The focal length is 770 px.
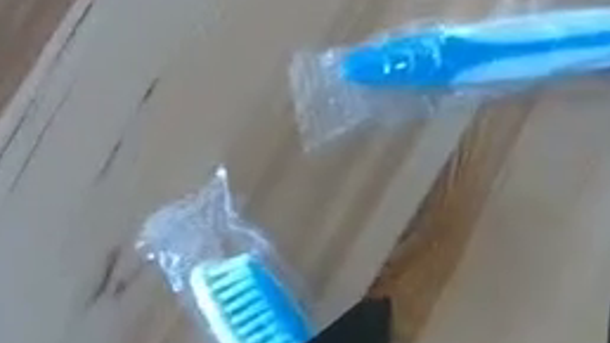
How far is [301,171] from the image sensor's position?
0.573 ft

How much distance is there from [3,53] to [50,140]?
0.02 metres

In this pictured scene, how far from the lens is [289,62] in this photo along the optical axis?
0.17 meters

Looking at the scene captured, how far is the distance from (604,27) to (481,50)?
29 millimetres

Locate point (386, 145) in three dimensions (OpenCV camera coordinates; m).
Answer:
(0.019, -0.006, 0.173)

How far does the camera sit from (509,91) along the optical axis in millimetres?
172

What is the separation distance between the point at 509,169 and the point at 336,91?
4.3 cm

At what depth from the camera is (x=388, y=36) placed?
174mm

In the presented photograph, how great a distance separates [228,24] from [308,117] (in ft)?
0.09

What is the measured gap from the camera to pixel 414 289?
0.17m

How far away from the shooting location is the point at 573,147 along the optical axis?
0.17 m

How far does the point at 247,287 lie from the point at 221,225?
0.01 m

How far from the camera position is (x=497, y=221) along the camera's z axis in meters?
0.17

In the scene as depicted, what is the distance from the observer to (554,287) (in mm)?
173

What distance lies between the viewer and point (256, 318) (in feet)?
0.56

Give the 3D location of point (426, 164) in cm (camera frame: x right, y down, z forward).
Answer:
(2.8, -0.2, 17.3)

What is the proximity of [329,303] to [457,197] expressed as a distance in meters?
0.04

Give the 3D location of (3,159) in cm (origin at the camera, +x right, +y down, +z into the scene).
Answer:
(-6.4, -0.2, 17.7)
